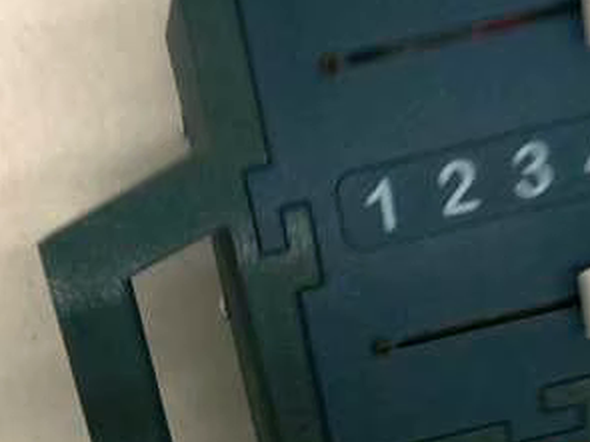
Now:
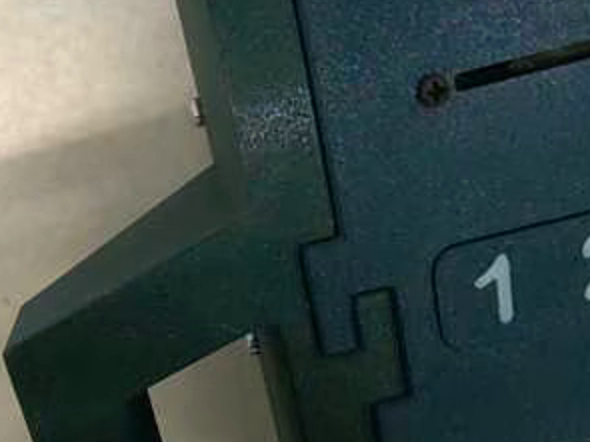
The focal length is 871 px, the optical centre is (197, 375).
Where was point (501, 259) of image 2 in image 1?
[383, 182]
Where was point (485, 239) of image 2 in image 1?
[371, 168]
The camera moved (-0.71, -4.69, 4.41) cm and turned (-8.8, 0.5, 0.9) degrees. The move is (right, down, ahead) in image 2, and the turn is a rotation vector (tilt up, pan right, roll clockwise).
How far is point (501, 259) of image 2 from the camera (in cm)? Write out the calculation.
Same point in image 1: (383, 182)
Lens distortion: small
With the camera's turn undone = (383, 182) rotated by (8.8, -0.5, -0.9) degrees = (380, 33)
Shift in y = 33 − 259 = -226 px
Pixels from centre = 33 − 375 = -342 px
Depth = (focal length × move down − pixels from centre × move ahead) ÷ shift = (871 × (-4.69) − (-342) × 4.41) ÷ (-226) = (-4084.99 − (-1508.22)) ÷ (-226) = -2576.77 ÷ (-226) = 11.4 cm
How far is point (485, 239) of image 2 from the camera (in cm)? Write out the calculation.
Same point in image 1: (371, 168)
Lens distortion: small
With the camera's turn undone = (371, 168) rotated by (8.8, -0.5, -0.9) degrees = (367, 18)
Shift in y = 18 − 239 = -221 px
Pixels from centre = 18 − 375 = -357 px
Depth = (focal length × move down − pixels from centre × move ahead) ÷ shift = (871 × (-4.69) − (-357) × 4.41) ÷ (-221) = (-4084.99 − (-1574.37)) ÷ (-221) = -2510.62 ÷ (-221) = 11.4 cm
